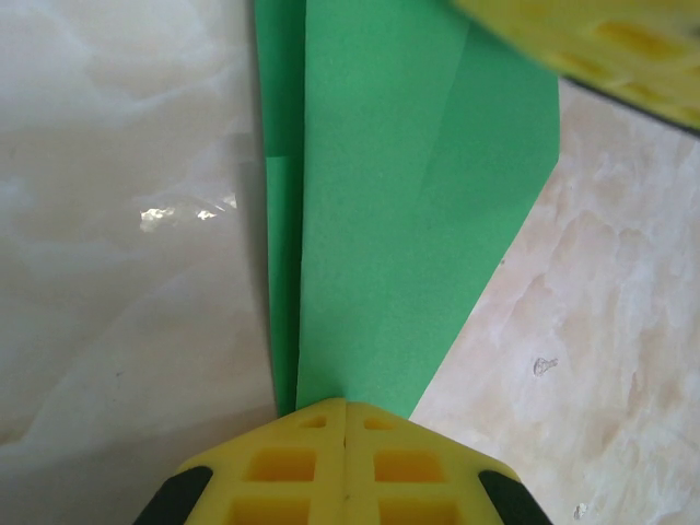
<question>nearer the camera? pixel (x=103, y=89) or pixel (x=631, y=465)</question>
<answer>pixel (x=103, y=89)</answer>
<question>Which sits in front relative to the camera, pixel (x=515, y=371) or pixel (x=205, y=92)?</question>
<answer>pixel (x=205, y=92)</answer>
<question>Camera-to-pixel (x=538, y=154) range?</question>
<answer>126 millimetres</answer>
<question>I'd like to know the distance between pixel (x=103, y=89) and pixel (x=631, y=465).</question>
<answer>232 millimetres</answer>
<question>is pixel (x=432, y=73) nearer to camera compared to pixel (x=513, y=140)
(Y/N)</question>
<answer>Y</answer>
